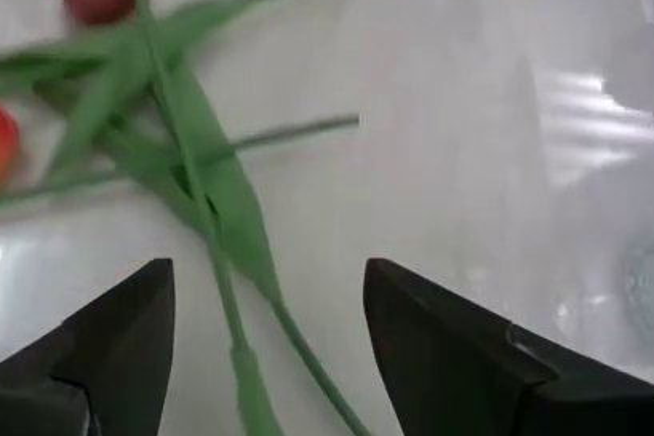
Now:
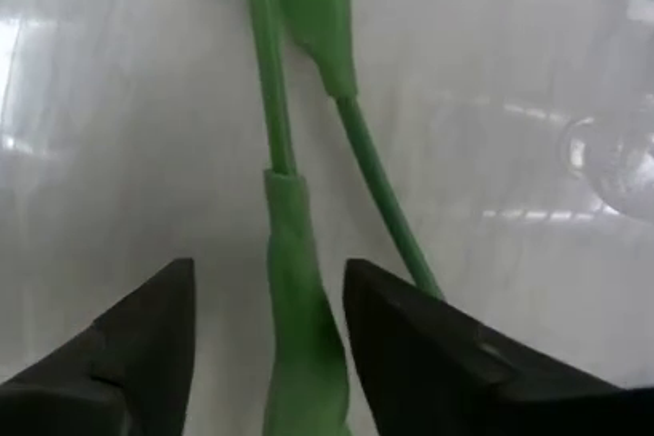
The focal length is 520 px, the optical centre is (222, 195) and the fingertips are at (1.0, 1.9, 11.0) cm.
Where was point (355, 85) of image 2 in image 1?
[279, 290]
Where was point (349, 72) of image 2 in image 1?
[274, 282]
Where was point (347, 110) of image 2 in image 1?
[280, 311]
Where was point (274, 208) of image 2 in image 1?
[238, 372]
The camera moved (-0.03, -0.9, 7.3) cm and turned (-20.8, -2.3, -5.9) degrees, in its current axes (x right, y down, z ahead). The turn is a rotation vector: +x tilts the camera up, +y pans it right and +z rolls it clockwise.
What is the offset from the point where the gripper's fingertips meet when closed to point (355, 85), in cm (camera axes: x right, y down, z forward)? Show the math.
In image 1: (279, 290)
Lens distortion: small
Without the rotation = (279, 290) rotated by (20.8, 2.3, 5.9) degrees = (300, 106)
Disparity in x = 300 - 355 = -55 px
Pixels from centre = 300 - 222 = 78 px
Depth = (focal length * move right - pixels from centre * move ahead) / disparity = (520 * (-0.03) - 78 * 7.3) / (-55) = (-15.6 - 569.4) / (-55) = -585 / (-55) = 10.6 cm
Right of the camera = (x - centre x) * depth / focal length = (355 - 222) * 10.6 / 520 = 2.7 cm
Down from the camera = (y - centre y) * depth / focal length = (85 - 195) * 10.6 / 520 = -2.2 cm
Offset = (right, down, depth) - fingertips = (2.7, -2.2, 10.6) - (1.0, 1.9, 11.0) = (1.7, -4.1, -0.4) cm
Is that point where the fingertips would close? no
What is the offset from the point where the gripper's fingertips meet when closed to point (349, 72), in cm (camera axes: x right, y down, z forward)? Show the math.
In image 1: (274, 282)
Lens distortion: small
Without the rotation = (274, 282) rotated by (20.8, 2.3, 5.9) degrees = (296, 97)
Disparity in x = 296 - 349 = -53 px
Pixels from centre = 296 - 222 = 74 px
Depth = (focal length * move right - pixels from centre * move ahead) / disparity = (520 * (-0.03) - 74 * 7.3) / (-53) = (-15.6 - 540.2) / (-53) = -555.8 / (-53) = 10.5 cm
Right of the camera = (x - centre x) * depth / focal length = (349 - 222) * 10.5 / 520 = 2.6 cm
Down from the camera = (y - centre y) * depth / focal length = (72 - 195) * 10.5 / 520 = -2.5 cm
Offset = (right, down, depth) - fingertips = (2.6, -2.5, 10.5) - (1.0, 1.9, 11.0) = (1.6, -4.4, -0.5) cm
Is that point where the fingertips would close? no
